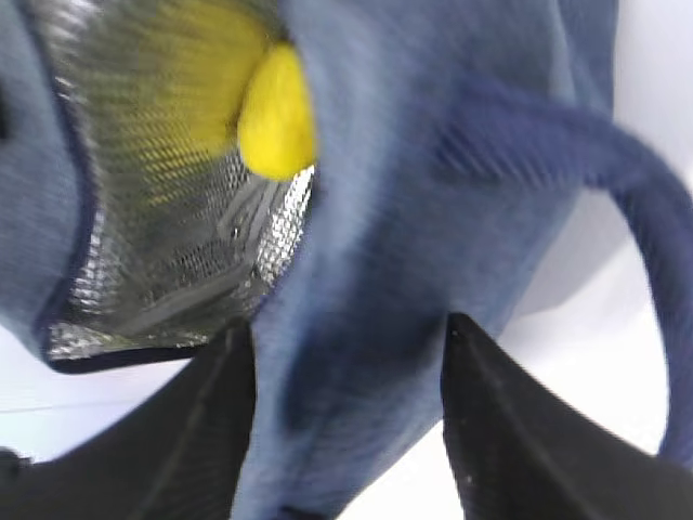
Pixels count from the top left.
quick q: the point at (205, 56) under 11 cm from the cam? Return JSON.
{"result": false}
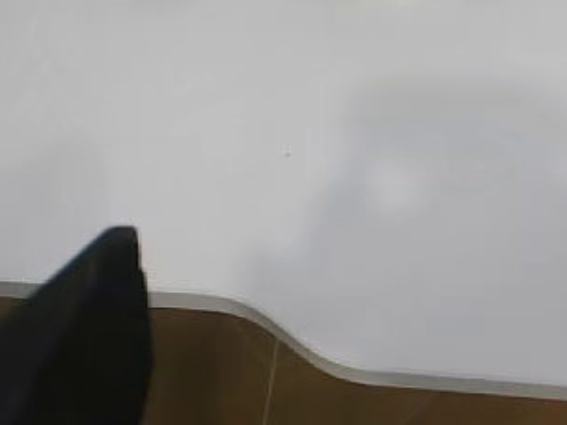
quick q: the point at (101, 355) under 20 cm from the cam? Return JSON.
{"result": true}
